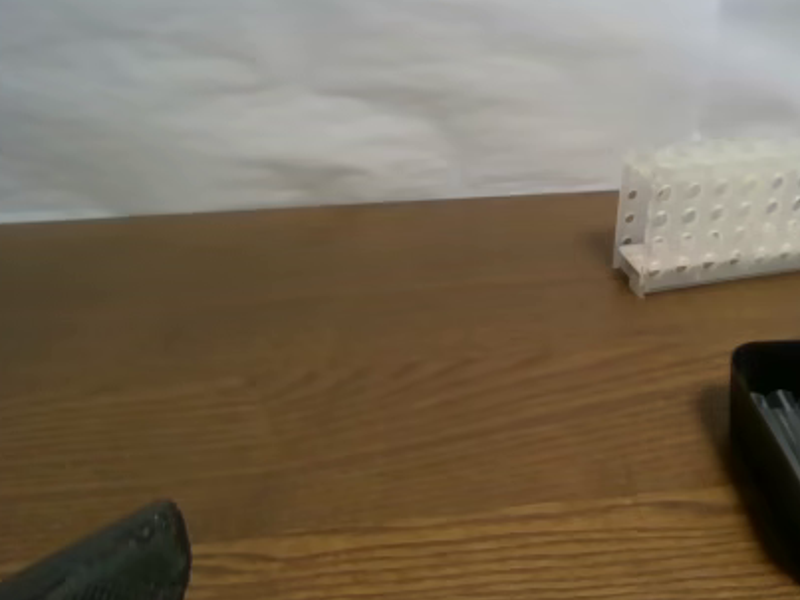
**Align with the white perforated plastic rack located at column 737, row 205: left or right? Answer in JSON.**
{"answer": "right"}

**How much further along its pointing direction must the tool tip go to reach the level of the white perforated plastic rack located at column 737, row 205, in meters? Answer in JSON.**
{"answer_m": 0.384}

